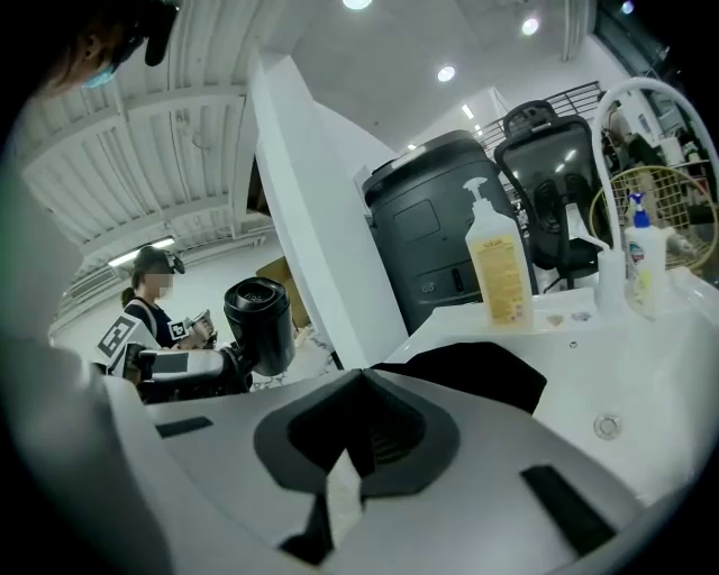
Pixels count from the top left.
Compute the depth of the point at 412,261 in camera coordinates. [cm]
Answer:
64.9 cm
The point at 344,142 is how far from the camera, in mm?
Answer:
2026 mm
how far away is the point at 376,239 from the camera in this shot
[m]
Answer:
0.774 m
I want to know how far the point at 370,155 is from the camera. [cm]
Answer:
230.1 cm
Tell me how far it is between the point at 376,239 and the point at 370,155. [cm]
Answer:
239.3 cm
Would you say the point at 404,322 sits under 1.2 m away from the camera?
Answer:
yes
